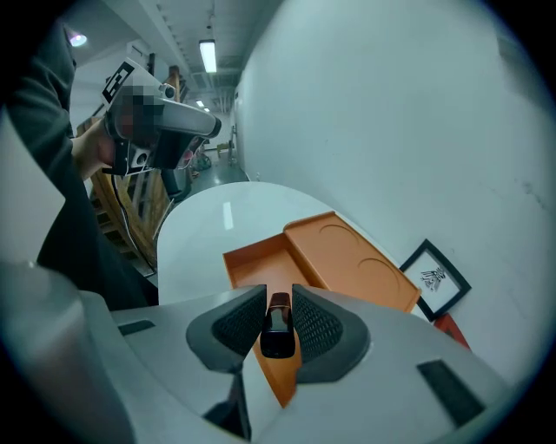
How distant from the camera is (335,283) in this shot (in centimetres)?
17.5

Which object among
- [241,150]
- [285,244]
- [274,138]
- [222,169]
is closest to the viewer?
[285,244]

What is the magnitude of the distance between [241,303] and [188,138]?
0.195 m

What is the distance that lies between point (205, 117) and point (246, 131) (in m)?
2.274

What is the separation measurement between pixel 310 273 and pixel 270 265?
0.091m

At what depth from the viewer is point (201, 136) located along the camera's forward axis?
0.123 meters

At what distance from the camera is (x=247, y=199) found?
0.489m

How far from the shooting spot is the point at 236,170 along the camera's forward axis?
124.72 inches

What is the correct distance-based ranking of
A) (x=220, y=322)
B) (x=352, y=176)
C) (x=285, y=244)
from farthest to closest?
(x=352, y=176)
(x=285, y=244)
(x=220, y=322)

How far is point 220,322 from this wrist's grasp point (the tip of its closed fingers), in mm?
60

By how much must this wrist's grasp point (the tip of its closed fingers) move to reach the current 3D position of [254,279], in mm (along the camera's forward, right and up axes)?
(131, -41, -59)

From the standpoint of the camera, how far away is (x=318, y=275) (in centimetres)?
18.7

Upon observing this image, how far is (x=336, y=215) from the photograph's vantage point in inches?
11.76

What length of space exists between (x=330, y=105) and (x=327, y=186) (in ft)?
1.047

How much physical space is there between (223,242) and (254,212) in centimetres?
15.2

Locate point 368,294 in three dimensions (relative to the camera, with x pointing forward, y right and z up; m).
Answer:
(0.157, 0.131, -0.108)

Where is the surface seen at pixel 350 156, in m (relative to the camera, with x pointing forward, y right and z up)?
(0.370, 0.229, 0.211)

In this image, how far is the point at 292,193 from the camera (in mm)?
545

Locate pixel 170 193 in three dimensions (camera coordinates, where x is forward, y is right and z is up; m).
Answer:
(1.689, -1.707, 0.436)

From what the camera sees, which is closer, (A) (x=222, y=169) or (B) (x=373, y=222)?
(B) (x=373, y=222)

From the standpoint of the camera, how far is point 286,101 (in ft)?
2.108

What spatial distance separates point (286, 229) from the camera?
259mm

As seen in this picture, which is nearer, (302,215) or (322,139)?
(302,215)

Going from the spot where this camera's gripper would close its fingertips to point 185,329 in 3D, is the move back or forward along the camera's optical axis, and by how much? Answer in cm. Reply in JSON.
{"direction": "back", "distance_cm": 6.8}

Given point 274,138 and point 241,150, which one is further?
point 241,150

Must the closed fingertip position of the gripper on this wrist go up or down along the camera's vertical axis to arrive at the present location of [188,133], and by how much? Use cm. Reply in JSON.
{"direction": "up", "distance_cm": 15.2}

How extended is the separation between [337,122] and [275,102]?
695 millimetres
